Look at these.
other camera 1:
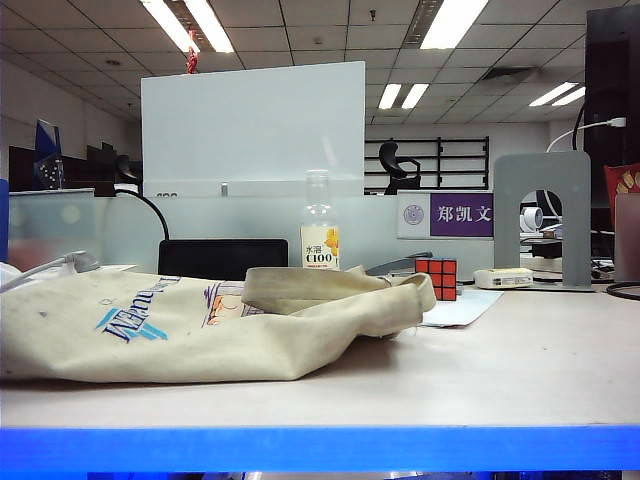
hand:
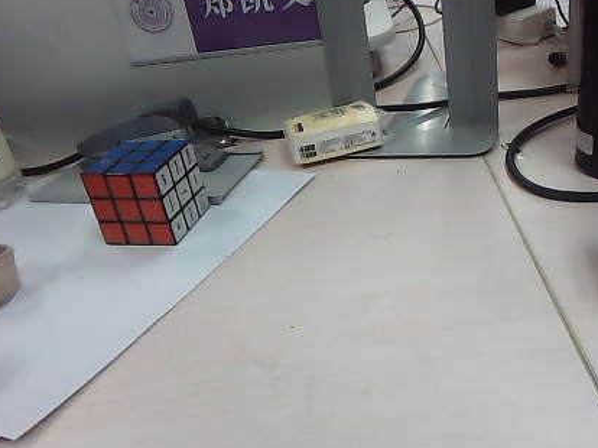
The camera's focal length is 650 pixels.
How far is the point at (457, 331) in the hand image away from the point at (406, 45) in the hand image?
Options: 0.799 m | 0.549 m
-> 0.549 m
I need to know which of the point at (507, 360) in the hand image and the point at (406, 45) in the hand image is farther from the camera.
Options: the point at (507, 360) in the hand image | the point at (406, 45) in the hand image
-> the point at (406, 45) in the hand image
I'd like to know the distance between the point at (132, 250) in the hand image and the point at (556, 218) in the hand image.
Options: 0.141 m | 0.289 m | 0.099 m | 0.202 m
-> 0.289 m
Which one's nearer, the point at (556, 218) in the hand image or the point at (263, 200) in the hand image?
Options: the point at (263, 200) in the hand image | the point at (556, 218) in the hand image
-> the point at (556, 218) in the hand image
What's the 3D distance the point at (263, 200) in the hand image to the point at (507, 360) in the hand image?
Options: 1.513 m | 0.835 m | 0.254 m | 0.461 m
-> 0.254 m
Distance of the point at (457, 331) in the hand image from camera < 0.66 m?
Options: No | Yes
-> Yes
